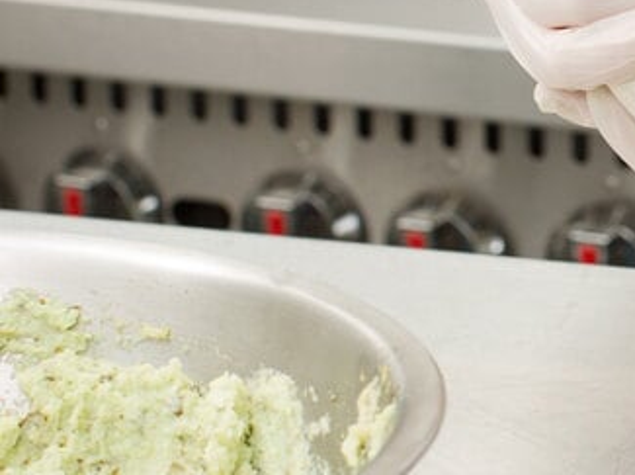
Tell me how far into the scene the stove control knob at pixel x=303, y=208 sits, measured from the camera.
=> About 157 centimeters.
I'm wondering how far the stove control knob at pixel x=303, y=208 is from the spot at pixel x=12, y=108.
=> About 17 centimeters.
How far back from the lens is the spot at pixel x=12, y=108?
=> About 163 centimeters.
Looking at this photo, what's the depth of the spot at pixel x=600, y=215?
=> About 154 centimeters.
